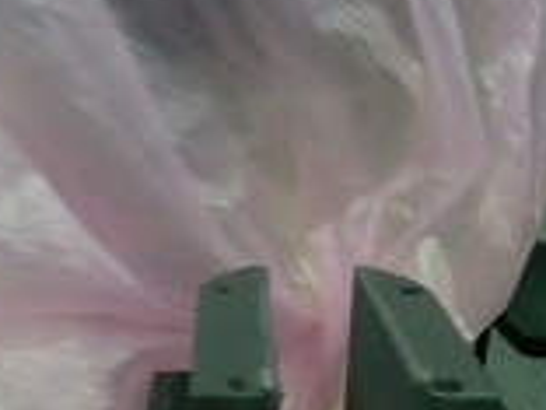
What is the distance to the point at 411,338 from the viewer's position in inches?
3.43

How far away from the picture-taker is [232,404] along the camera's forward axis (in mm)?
74

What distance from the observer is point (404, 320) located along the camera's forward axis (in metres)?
0.092

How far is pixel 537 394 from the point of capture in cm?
131.6

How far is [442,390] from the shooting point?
76 millimetres
